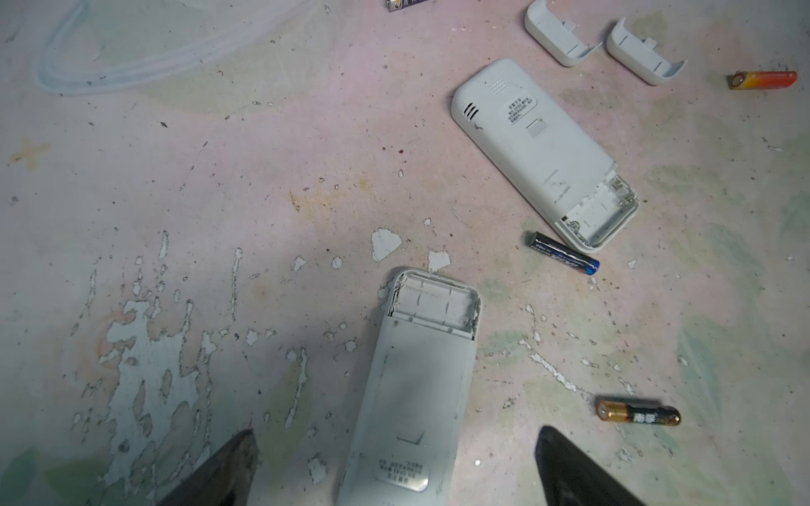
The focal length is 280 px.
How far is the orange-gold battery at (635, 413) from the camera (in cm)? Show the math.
Physical span ≈ 4.6 cm
Edge pixels: (596, 410), (680, 417)
Span in the image = √((680 - 596)² + (417 - 410)²) = 84 px
Depth = focal length × physical span / span in the image = 280 × 4.6 / 84 = 15.3 cm
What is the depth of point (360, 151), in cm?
19.2
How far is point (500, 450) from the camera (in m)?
0.162
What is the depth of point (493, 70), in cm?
19.1
